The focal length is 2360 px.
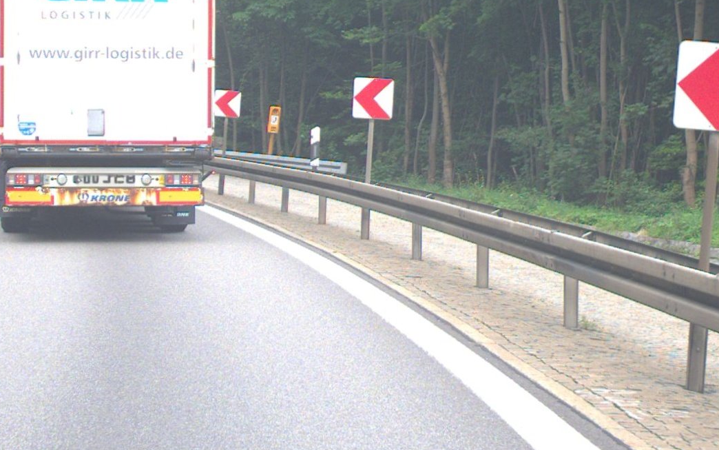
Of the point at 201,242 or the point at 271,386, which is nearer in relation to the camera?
the point at 271,386

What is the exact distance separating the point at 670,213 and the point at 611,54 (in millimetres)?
8041

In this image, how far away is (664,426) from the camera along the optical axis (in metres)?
12.0

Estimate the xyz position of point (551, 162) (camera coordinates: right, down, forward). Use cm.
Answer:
(509, -163, 6271)

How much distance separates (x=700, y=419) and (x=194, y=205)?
49.5ft

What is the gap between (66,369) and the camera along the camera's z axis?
14.5 meters

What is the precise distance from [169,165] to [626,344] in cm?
1299

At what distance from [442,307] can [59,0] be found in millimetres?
9191

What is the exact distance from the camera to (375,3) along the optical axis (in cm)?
7220

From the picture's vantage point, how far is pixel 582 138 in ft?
183

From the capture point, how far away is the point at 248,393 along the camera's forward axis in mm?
13441

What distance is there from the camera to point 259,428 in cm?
1178

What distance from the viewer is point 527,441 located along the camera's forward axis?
11.4m

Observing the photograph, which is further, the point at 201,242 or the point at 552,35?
the point at 552,35

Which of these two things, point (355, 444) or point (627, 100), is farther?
point (627, 100)

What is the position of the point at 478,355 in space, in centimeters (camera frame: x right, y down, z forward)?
(78, 85, 1552)

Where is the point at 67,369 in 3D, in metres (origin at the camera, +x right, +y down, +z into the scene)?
(-1.80, 0.88, 14.49)

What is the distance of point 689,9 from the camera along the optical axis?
53.9 metres

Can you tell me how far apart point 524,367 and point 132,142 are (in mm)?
12914

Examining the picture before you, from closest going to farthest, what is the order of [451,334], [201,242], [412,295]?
[451,334], [412,295], [201,242]

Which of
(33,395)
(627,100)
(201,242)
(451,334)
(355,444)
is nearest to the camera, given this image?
(355,444)

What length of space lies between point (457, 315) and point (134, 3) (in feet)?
31.6

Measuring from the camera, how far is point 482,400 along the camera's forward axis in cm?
1312
